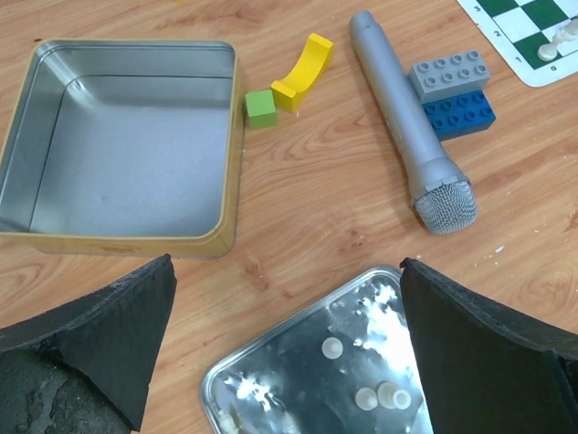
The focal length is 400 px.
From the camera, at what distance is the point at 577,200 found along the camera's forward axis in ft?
1.14

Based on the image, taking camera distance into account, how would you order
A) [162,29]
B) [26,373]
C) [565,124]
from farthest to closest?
[162,29], [565,124], [26,373]

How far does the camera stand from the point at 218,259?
13.27 inches

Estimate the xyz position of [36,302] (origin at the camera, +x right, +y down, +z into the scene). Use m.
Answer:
(-0.211, 0.072, 0.328)

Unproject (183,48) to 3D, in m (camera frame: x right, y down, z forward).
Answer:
(-0.094, -0.151, 0.354)

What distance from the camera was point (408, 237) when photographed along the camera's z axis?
1.116ft

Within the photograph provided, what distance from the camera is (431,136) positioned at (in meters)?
0.33

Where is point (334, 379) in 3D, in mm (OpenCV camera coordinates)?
(35, 124, 299)

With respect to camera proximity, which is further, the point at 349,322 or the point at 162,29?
the point at 162,29

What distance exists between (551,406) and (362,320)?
25.5 centimetres

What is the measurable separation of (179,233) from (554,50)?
0.41 meters

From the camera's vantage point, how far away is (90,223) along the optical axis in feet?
1.14

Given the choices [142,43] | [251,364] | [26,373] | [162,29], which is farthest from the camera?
[162,29]

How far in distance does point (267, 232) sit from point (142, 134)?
0.509 ft

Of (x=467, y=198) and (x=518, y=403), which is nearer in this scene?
(x=518, y=403)

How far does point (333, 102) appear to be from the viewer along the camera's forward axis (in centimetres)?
38.6

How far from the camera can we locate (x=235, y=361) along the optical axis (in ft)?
1.00

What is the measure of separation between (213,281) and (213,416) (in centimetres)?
10.2

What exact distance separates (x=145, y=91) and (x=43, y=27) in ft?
0.50

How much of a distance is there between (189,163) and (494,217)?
0.28 meters

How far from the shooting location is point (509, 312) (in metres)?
0.10

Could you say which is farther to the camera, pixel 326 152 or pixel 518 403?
pixel 326 152

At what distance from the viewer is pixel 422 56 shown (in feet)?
1.32
